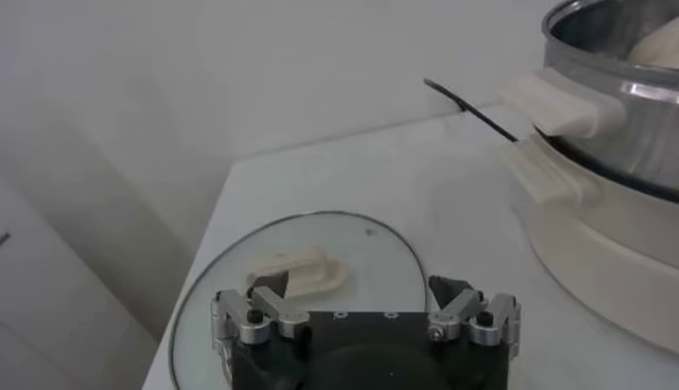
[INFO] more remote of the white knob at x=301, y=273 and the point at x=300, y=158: the point at x=300, y=158
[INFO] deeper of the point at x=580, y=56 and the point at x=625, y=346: the point at x=625, y=346
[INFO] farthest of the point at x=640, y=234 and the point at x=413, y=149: the point at x=413, y=149
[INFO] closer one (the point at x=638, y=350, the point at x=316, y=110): the point at x=638, y=350
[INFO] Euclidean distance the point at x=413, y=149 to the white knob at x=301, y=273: 325 mm
